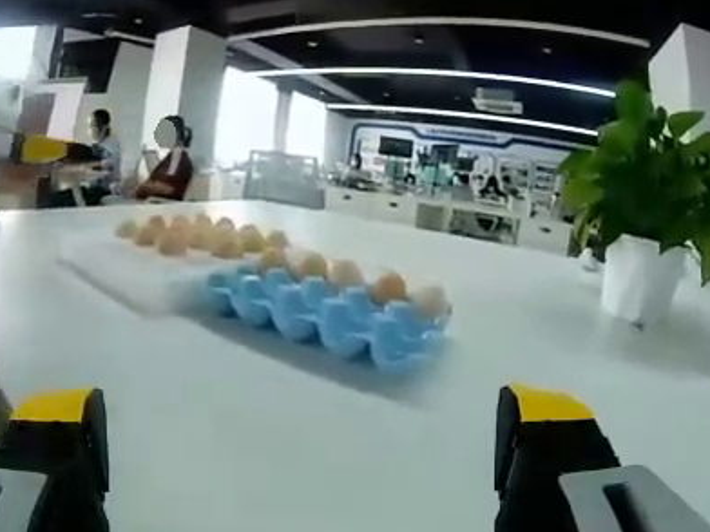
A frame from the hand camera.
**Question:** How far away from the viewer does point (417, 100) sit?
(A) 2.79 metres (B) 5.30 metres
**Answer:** B

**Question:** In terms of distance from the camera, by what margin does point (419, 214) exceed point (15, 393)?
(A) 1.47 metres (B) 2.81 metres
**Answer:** B

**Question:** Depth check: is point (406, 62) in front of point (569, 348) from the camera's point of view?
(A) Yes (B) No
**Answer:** B

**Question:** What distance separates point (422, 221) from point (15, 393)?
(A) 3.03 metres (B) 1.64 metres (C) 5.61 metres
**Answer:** A

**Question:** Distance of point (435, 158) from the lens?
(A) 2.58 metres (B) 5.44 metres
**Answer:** B

